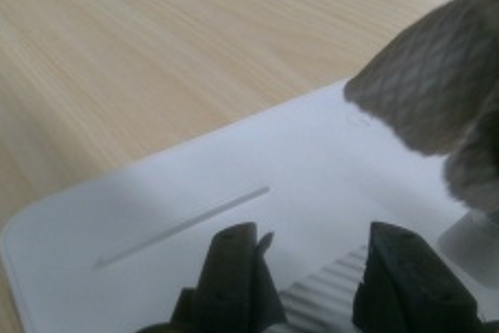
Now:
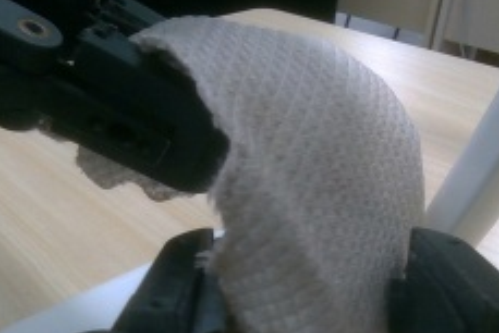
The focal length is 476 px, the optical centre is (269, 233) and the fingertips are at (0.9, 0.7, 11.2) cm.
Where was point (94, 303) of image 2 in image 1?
[146, 174]
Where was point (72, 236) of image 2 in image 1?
[129, 101]
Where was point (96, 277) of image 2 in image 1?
[152, 145]
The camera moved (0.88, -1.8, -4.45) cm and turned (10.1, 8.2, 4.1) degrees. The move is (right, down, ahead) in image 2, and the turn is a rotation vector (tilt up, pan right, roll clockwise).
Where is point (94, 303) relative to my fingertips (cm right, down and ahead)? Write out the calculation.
In image 1: (146, 174)
Lens distortion: small
Without the rotation = (146, 174) rotated by (-10.1, -8.2, -4.1) degrees = (70, 269)
Disparity in y = 269 - 303 = -34 px
Pixels from centre = 269 - 233 = 36 px
Depth = (focal length · move down - pixels from centre · move ahead) / disparity = (476 · (-1.8) - 36 · (-4.45)) / (-34) = (-856.8 - (-160.2)) / (-34) = -696.6 / (-34) = 20.5 cm
Right of the camera = (x - centre x) · depth / focal length = (94 - 269) · 20.5 / 476 = -7.5 cm
Down from the camera = (y - centre y) · depth / focal length = (303 - 233) · 20.5 / 476 = 3.0 cm
Offset = (right, down, depth) - fingertips = (-7.5, 3.0, 20.5) - (0.9, 0.7, 11.2) = (-8.4, 2.3, 9.3) cm
Between the fingers? no
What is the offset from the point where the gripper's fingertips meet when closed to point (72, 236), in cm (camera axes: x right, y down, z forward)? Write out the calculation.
In image 1: (129, 101)
Lens distortion: small
Without the rotation = (129, 101) rotated by (-10.1, -8.2, -4.1) degrees = (50, 196)
Disparity in y = 196 - 236 = -40 px
Pixels from centre = 196 - 233 = -37 px
Depth = (focal length · move down - pixels from centre · move ahead) / disparity = (476 · (-1.8) - (-37) · (-4.45)) / (-40) = (-856.8 - 164.65) / (-40) = -1021.45 / (-40) = 25.5 cm
Right of the camera = (x - centre x) · depth / focal length = (72 - 269) · 25.5 / 476 = -10.6 cm
Down from the camera = (y - centre y) · depth / focal length = (236 - 233) · 25.5 / 476 = 0.2 cm
Offset = (right, down, depth) - fingertips = (-10.6, 0.2, 25.5) - (0.9, 0.7, 11.2) = (-11.5, -0.5, 14.3) cm
Between the fingers? no
